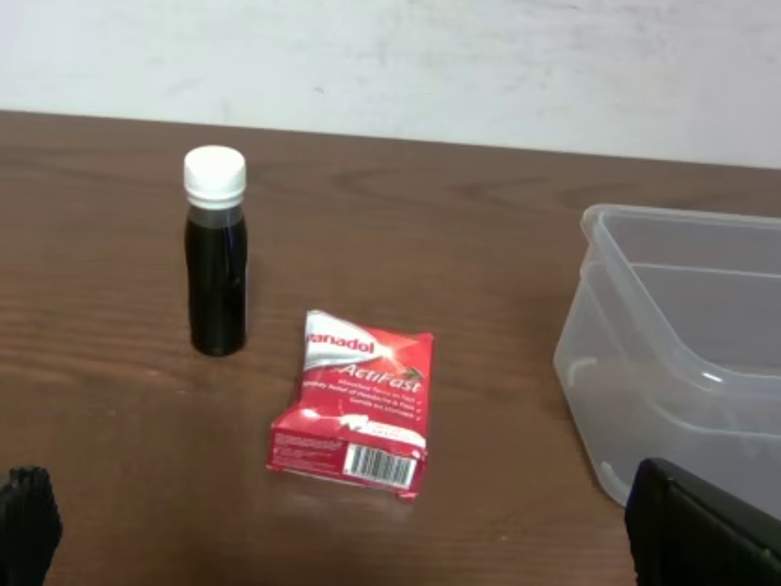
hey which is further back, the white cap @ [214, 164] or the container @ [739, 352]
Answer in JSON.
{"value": "container"}
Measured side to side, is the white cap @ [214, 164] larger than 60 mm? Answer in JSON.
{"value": false}
